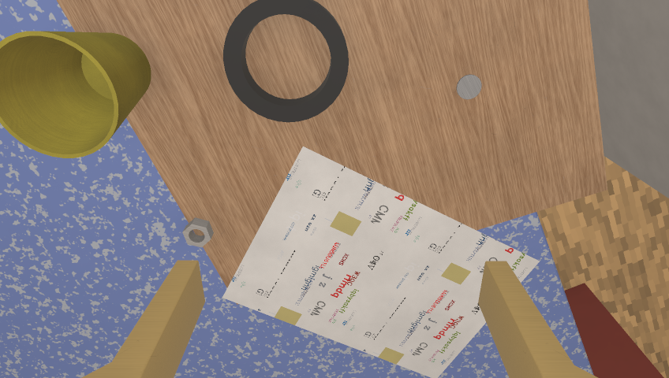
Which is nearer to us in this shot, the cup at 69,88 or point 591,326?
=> The cup at 69,88
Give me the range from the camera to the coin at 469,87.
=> Around 0.412 meters
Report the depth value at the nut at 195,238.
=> Around 0.472 meters
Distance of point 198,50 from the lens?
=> Around 0.395 meters
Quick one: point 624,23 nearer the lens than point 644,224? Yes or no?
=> Yes
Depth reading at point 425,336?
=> Around 0.549 meters
